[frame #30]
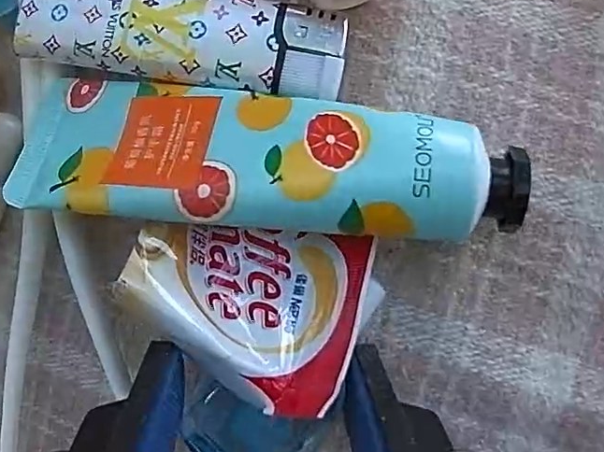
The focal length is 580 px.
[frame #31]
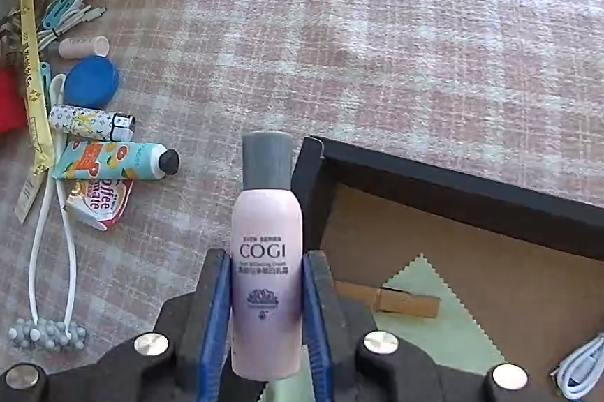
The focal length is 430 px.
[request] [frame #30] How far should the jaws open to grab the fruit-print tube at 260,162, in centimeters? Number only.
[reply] 2.8
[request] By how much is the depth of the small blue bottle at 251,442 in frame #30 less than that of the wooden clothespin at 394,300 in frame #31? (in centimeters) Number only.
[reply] 10.0
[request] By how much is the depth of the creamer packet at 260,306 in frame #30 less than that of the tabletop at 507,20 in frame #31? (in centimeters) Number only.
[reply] 14.2
